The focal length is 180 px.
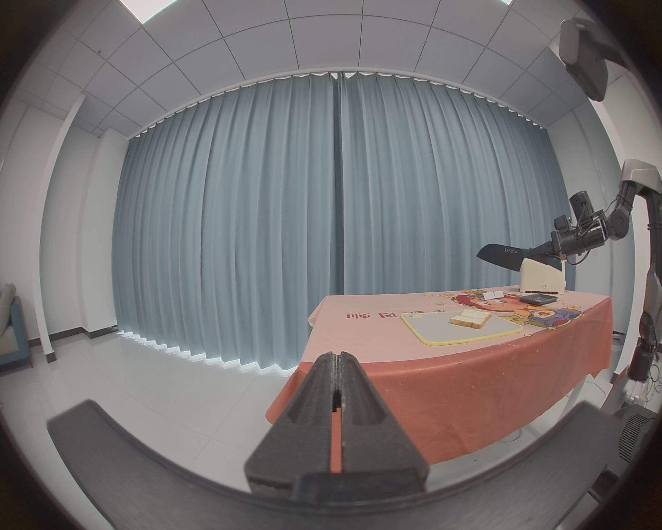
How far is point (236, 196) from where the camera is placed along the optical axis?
1320 millimetres

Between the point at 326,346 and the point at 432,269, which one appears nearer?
the point at 326,346

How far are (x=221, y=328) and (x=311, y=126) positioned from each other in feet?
6.258

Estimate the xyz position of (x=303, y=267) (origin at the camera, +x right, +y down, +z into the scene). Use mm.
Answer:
(-189, 29, 1281)

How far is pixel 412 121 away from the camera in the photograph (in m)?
1.264

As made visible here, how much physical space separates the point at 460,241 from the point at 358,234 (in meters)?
0.852

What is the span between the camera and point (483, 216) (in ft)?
4.015

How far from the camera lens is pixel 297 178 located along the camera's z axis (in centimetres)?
130.1

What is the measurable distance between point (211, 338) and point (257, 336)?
48.8 cm

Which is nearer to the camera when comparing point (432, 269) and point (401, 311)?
point (401, 311)

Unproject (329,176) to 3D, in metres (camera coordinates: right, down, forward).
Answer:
(-0.003, -0.658, 1.271)

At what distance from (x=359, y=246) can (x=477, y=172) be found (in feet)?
4.326

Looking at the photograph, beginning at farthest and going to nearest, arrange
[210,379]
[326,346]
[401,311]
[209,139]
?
[209,139] → [210,379] → [401,311] → [326,346]

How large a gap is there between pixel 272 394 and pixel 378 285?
42.98 inches

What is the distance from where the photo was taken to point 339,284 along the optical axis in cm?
129.9

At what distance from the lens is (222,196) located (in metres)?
1.333

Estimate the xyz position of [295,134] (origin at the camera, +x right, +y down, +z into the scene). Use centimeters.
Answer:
(-29.7, -109.8, 130.8)

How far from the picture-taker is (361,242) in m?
1.302

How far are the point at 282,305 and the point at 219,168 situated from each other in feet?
4.330

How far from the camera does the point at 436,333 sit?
0.322m

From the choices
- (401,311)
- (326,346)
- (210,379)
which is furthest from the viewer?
(210,379)

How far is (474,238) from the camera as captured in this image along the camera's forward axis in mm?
1246
